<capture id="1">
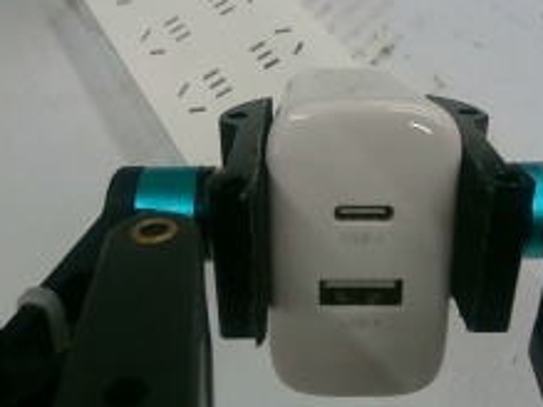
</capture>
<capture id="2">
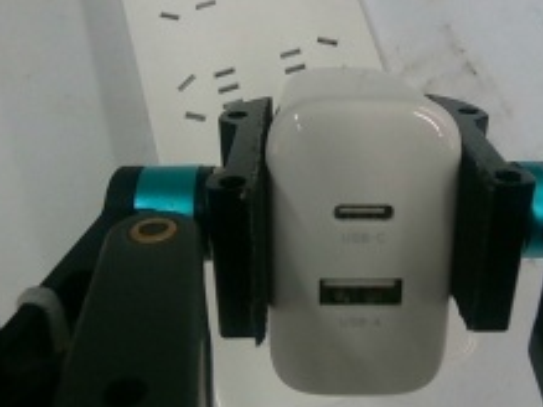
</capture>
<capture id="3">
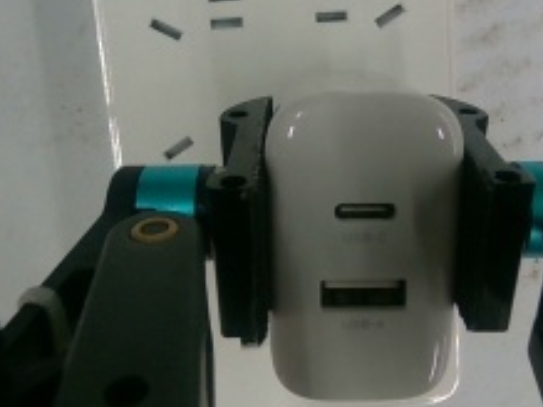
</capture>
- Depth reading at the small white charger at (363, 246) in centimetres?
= 9.5
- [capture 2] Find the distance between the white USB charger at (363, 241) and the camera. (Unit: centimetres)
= 9.5
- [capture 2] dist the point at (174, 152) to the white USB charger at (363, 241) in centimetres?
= 11.2
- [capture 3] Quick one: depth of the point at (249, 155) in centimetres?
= 9.1
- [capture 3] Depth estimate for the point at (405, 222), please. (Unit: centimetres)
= 9.3
